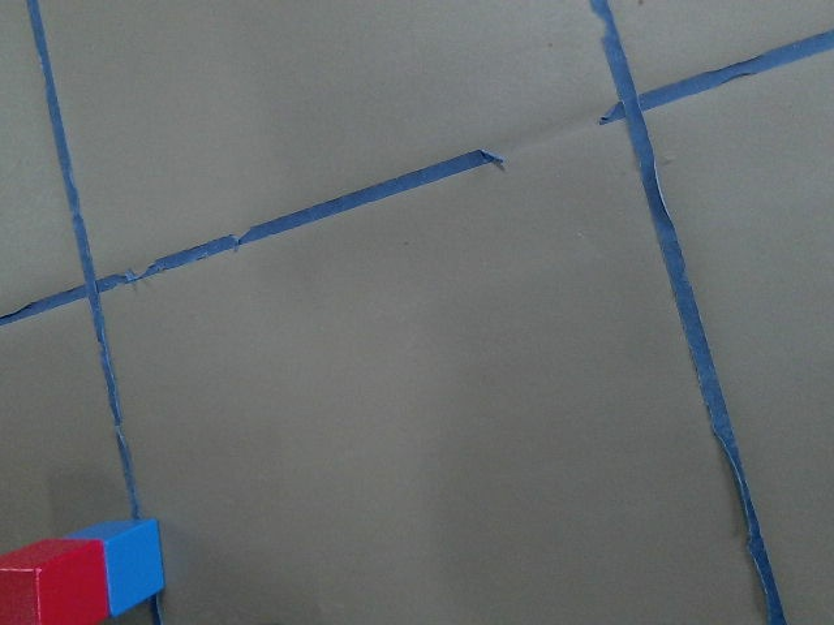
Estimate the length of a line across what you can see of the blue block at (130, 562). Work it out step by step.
Real size: about 5.8 cm
Edges: (108, 522), (149, 596)
Size in the image = sqrt((149 - 108)^2 + (596 - 522)^2) = 85 px
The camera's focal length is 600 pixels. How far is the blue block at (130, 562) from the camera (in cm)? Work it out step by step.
Depth = focal length * real size / size in the image = 600 * 5.8 / 85 = 40.9 cm
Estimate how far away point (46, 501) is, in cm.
46.1
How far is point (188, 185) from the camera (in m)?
0.43
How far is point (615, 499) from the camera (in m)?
0.35
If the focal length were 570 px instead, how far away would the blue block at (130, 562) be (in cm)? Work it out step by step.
Depth = focal length * real size / size in the image = 570 * 5.8 / 85 = 38.9 cm
